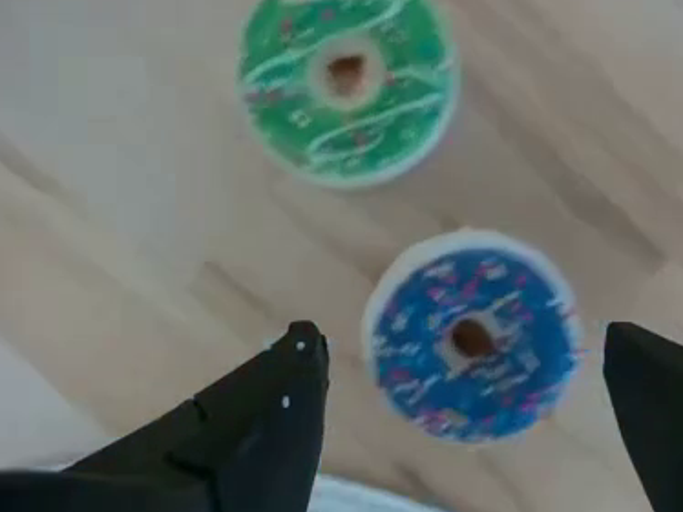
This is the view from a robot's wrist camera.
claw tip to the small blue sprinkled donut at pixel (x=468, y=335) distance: 23 millimetres.
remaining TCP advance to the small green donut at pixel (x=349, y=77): 36 millimetres.
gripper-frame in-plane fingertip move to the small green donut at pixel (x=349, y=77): Left 24 millimetres; up 44 millimetres.
